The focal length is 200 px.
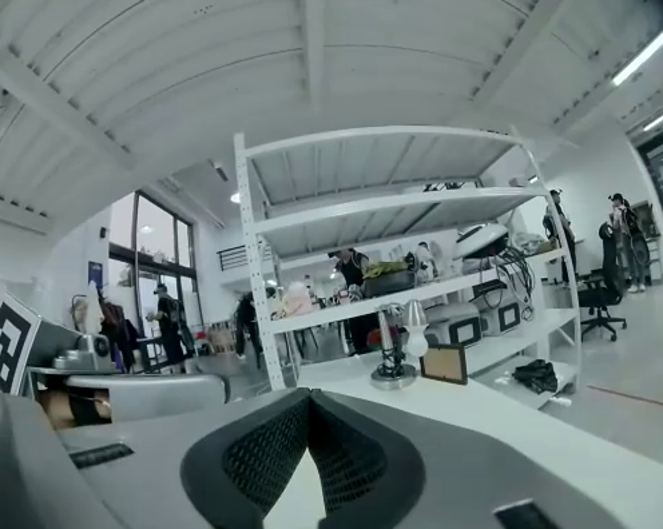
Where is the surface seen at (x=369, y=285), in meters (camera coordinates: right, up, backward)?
(0.216, -0.115, -1.136)

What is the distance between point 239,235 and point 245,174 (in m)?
5.945

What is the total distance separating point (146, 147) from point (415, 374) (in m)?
2.626

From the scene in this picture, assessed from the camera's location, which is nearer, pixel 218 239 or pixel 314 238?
pixel 314 238

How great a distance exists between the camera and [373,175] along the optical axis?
1.393 m

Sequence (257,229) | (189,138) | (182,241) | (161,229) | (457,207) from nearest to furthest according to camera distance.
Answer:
(257,229) → (457,207) → (189,138) → (161,229) → (182,241)

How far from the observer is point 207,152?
1595mm

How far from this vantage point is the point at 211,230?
6.017 metres

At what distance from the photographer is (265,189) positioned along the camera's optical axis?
4.015ft

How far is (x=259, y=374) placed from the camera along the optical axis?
8.006ft

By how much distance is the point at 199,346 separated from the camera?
4.330 m

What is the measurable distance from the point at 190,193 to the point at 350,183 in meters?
5.420

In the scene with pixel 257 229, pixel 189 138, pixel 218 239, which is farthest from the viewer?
pixel 218 239

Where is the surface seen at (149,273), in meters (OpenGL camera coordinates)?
(-4.241, -0.107, -3.673)

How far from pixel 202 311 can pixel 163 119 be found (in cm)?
543.6

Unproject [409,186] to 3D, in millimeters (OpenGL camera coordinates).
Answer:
(660, 662, -1635)

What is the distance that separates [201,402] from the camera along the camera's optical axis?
0.095 metres

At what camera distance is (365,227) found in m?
1.192

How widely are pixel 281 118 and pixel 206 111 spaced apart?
67.1 centimetres

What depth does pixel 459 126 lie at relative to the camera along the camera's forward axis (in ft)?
6.226

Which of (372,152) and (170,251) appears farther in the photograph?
(170,251)

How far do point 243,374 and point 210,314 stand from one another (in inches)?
142.05

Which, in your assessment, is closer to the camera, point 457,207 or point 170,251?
point 457,207
